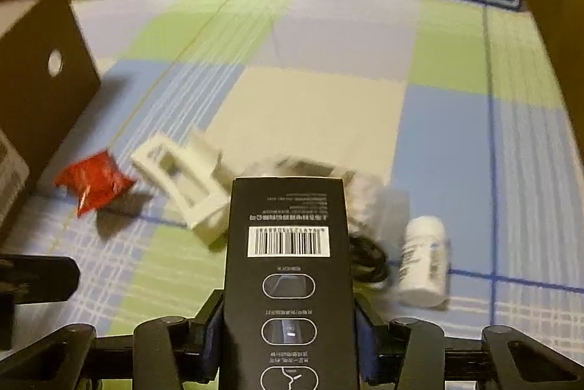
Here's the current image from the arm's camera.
The estimated depth of the white pill bottle from the camera is 23 cm.
At its longest, the white pill bottle measures roughly 5 cm.
The distance separating the white pill bottle at (426, 261) and the tall black carton at (291, 295) is roughly 13 cm.
